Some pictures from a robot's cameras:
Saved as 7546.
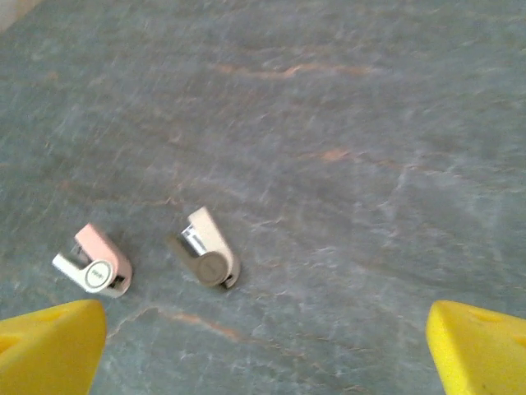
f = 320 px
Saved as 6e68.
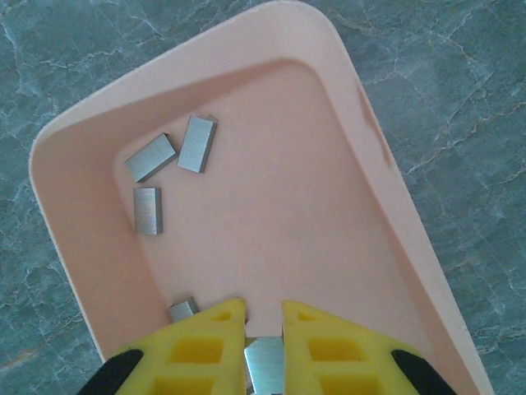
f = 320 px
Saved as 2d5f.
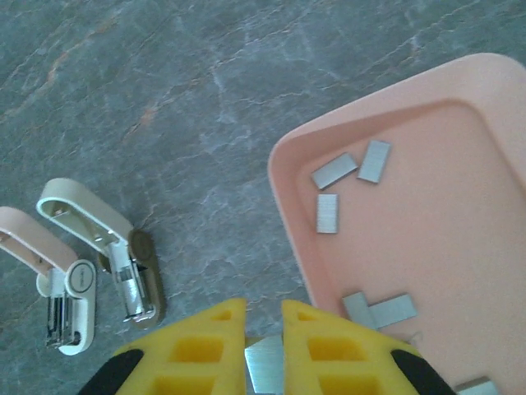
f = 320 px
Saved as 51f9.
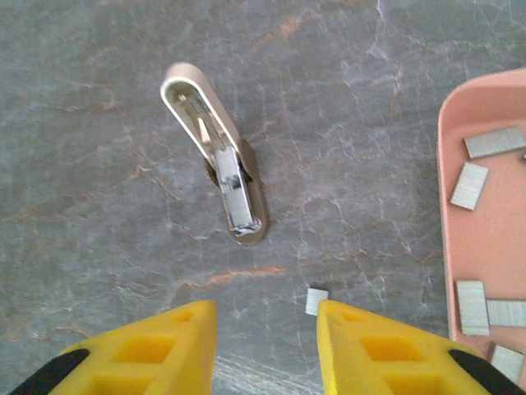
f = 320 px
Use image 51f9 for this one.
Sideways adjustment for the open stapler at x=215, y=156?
Left: 1.3 inches.
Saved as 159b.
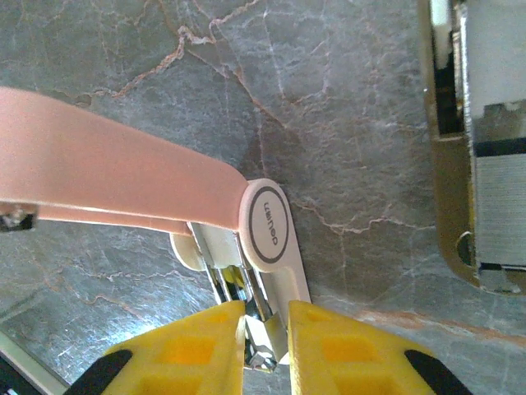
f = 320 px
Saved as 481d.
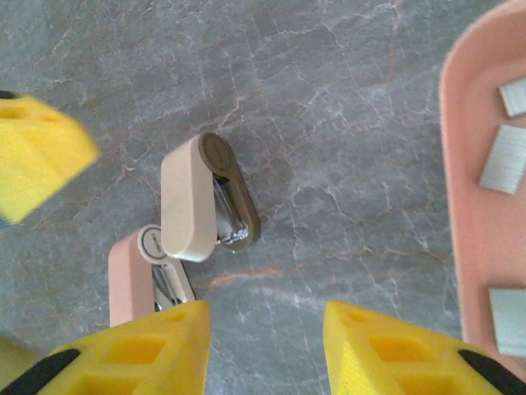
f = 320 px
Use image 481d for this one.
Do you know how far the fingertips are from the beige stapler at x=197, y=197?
2.9 inches.
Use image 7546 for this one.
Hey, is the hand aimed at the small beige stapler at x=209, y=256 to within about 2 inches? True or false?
False.
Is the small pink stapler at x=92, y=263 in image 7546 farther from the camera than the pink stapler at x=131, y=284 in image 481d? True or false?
True.
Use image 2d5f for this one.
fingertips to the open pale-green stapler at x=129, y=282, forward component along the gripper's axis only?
3.8 inches.
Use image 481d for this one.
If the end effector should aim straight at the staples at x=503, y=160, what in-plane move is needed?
Right: 3.5 inches; up: 1.2 inches.
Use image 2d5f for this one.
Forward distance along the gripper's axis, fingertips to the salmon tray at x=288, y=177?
4.5 inches.
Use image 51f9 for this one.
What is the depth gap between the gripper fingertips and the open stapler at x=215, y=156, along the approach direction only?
4.9 inches.
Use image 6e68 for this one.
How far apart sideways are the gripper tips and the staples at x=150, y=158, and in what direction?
Left: 2.3 inches.
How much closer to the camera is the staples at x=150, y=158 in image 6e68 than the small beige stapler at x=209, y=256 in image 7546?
3.0 inches.
